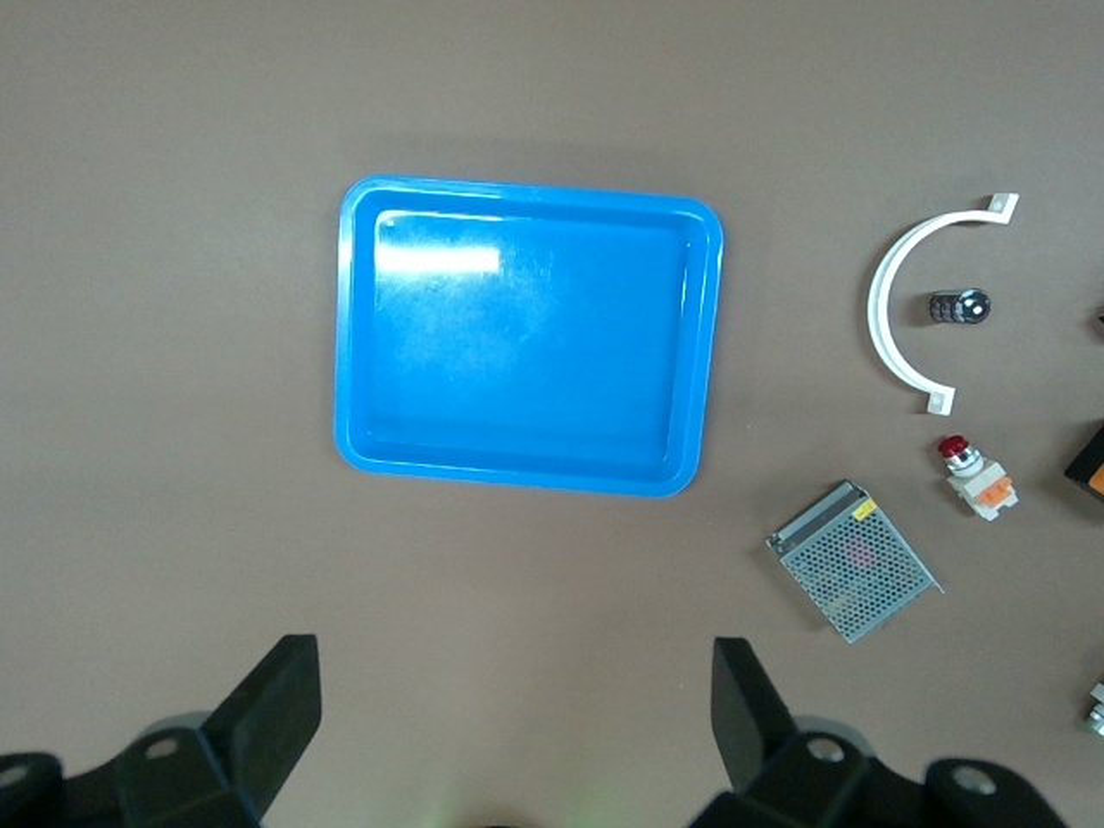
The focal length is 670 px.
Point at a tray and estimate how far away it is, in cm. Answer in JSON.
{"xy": [526, 326], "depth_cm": 61.8}
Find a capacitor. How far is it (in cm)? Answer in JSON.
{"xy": [968, 306], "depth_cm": 56.0}
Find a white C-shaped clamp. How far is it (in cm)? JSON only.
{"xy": [940, 395], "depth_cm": 60.2}
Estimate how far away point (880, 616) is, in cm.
61.9
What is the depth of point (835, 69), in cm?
57.6
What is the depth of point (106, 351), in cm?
63.2
